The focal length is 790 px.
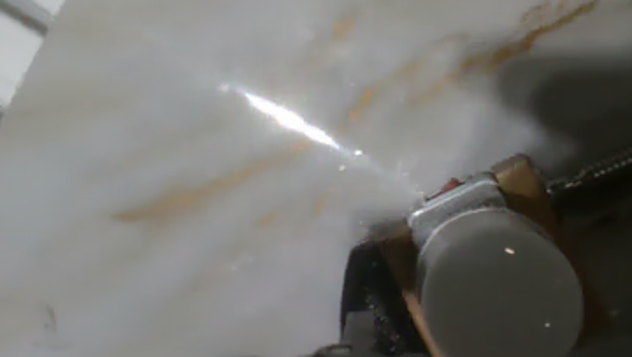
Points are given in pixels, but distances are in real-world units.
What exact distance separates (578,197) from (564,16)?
3.07 inches

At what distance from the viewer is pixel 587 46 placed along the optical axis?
0.331 meters

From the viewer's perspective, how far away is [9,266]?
362 millimetres

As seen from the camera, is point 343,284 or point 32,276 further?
point 32,276

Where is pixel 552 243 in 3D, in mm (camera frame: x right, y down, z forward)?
(70, 19, 232)

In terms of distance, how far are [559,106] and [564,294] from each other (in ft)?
0.409

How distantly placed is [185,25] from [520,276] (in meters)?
0.187

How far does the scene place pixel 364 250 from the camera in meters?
0.326

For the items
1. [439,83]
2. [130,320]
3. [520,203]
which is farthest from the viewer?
[130,320]

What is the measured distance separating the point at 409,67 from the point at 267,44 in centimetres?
6.2

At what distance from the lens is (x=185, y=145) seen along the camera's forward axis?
349 millimetres

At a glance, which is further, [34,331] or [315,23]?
[34,331]

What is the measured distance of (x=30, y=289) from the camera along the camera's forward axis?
362mm

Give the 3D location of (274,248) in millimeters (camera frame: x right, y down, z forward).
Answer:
(-18, 31, 350)

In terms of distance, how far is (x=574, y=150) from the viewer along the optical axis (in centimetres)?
33.5

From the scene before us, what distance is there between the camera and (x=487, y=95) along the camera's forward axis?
0.336 m

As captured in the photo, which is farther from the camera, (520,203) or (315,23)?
(315,23)

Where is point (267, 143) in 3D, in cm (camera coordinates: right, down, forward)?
(-2.1, -1.5, 34.6)

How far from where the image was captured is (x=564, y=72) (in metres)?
0.333

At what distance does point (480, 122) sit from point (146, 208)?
15.0cm

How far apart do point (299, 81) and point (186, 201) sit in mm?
72

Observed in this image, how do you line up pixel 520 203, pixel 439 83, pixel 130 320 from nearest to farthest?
pixel 520 203 < pixel 439 83 < pixel 130 320

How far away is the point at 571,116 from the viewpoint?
0.334 m
